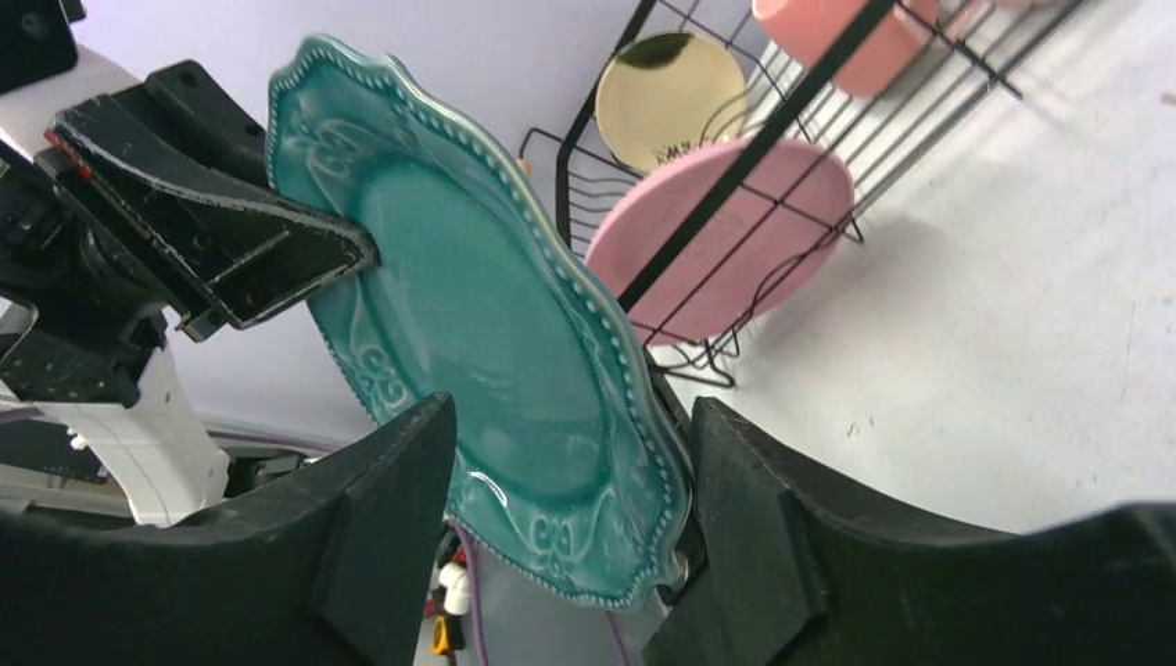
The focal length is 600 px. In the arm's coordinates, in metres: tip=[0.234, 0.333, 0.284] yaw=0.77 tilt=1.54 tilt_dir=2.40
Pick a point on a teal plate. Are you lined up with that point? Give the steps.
Teal plate: at (483, 319)
Going straight down, the gripper lands at: (615, 418)
Error right in the image ≈ -0.044 m
Error up in the image ≈ 0.051 m
Image right, in the arm's axes = (cos(yaw), sin(yaw)) = (cos(0.77), sin(0.77)) = (0.718, 0.696)
Image up, in the arm's axes = (-sin(yaw), cos(yaw)) = (-0.696, 0.718)
Move = error right × image right + error up × image up = -0.044 × (0.718, 0.696) + 0.051 × (-0.696, 0.718) = (-0.067, 0.006) m
New position = tip + move = (0.234, 0.333) + (-0.067, 0.006) = (0.167, 0.339) m
Length of the move = √((-0.067)² + 0.006²) = 0.067 m
Lined up (within 0.02 m)? 0.067 ≥ 0.02, so no
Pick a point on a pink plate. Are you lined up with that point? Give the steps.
Pink plate: at (655, 207)
Going straight down, the gripper lands at: (615, 418)
Error right in the image ≈ -0.078 m, after correcting for the viewing angle (in raw pixels, the point is right of the landing spot)
Error up in the image ≈ 0.198 m
Image right, in the arm's axes = (cos(yaw), sin(yaw)) = (cos(0.77), sin(0.77)) = (0.718, 0.696)
Image up, in the arm's axes = (-sin(yaw), cos(yaw)) = (-0.696, 0.718)
Move = error right × image right + error up × image up = -0.078 × (0.718, 0.696) + 0.198 × (-0.696, 0.718) = (-0.194, 0.088) m
New position = tip + move = (0.234, 0.333) + (-0.194, 0.088) = (0.040, 0.421) m
Length of the move = √((-0.194)² + 0.088²) = 0.213 m
Lined up (within 0.02 m)? 0.213 ≥ 0.02, so no
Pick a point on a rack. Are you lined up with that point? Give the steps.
Rack: at (879, 132)
Going straight down, the gripper lands at: (615, 418)
Error right in the image ≈ -0.013 m, after correcting for the viewing angle (in raw pixels, the point is right of the landing spot)
Error up in the image ≈ 0.312 m
Image right, in the arm's axes = (cos(yaw), sin(yaw)) = (cos(0.77), sin(0.77)) = (0.718, 0.696)
Image up, in the arm's axes = (-sin(yaw), cos(yaw)) = (-0.696, 0.718)
Move = error right × image right + error up × image up = -0.013 × (0.718, 0.696) + 0.312 × (-0.696, 0.718) = (-0.226, 0.215) m
New position = tip + move = (0.234, 0.333) + (-0.226, 0.215) = (0.008, 0.548) m
Length of the move = √((-0.226)² + 0.215²) = 0.312 m
Lined up (within 0.02 m)? 0.312 ≥ 0.02, so no
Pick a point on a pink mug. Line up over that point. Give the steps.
Pink mug: at (900, 42)
Going straight down, the gripper lands at: (615, 418)
Error right in the image ≈ 0.040 m
Error up in the image ≈ 0.322 m
Image right, in the arm's axes = (cos(yaw), sin(yaw)) = (cos(0.77), sin(0.77)) = (0.718, 0.696)
Image up, in the arm's axes = (-sin(yaw), cos(yaw)) = (-0.696, 0.718)
Move = error right × image right + error up × image up = 0.040 × (0.718, 0.696) + 0.322 × (-0.696, 0.718) = (-0.195, 0.259) m
New position = tip + move = (0.234, 0.333) + (-0.195, 0.259) = (0.039, 0.592) m
Length of the move = √((-0.195)² + 0.259²) = 0.324 m
Lined up before moving (within 0.02 m)? 0.324 ≥ 0.02, so no
